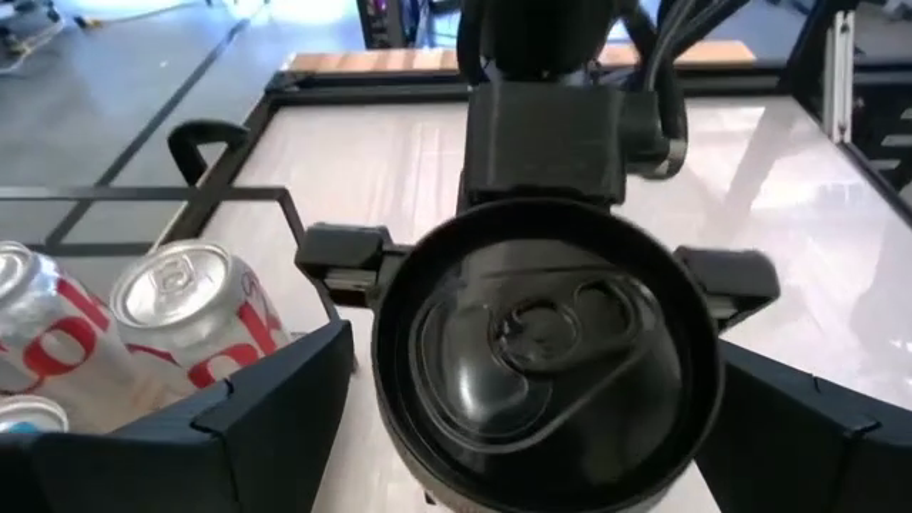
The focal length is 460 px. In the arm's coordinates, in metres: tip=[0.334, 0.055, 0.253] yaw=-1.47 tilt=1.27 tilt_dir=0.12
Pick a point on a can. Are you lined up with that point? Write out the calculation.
Can: at (33, 413)
Going straight down, the gripper lands at: (503, 341)
Offset right in the image ≈ -0.165 m
Offset up in the image ≈ 0.021 m (measured parallel to the ground, though from here the point appears below the landing spot)
Image right, in the arm's axes = (cos(yaw), sin(yaw)) = (cos(-1.47), sin(-1.47)) = (0.101, -0.995)
Image up, in the arm's axes = (-sin(yaw), cos(yaw)) = (0.995, 0.101)
Move = offset right × image right + offset up × image up = -0.165 × (0.101, -0.995) + 0.021 × (0.995, 0.101) = (0.004, 0.166) m
Target = tip + move = (0.334, 0.055) + (0.004, 0.166) = (0.338, 0.221) m
Distance to move = √(0.004² + 0.166²) = 0.166 m
Lined up (within 0.02 m)? 0.166 ≥ 0.02, so no
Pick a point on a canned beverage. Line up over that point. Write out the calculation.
Canned beverage: at (191, 307)
Going straight down, the gripper lands at: (503, 341)
Offset right in the image ≈ -0.137 m
Offset up in the image ≈ 0.078 m
Image right, in the arm's axes = (cos(yaw), sin(yaw)) = (cos(-1.47), sin(-1.47)) = (0.101, -0.995)
Image up, in the arm's axes = (-sin(yaw), cos(yaw)) = (0.995, 0.101)
Move = offset right × image right + offset up × image up = -0.137 × (0.101, -0.995) + 0.078 × (0.995, 0.101) = (0.064, 0.144) m
Target = tip + move = (0.334, 0.055) + (0.064, 0.144) = (0.398, 0.199) m
Distance to move = √(0.064² + 0.144²) = 0.158 m
Lined up already (within 0.02 m)? 0.158 ≥ 0.02, so no
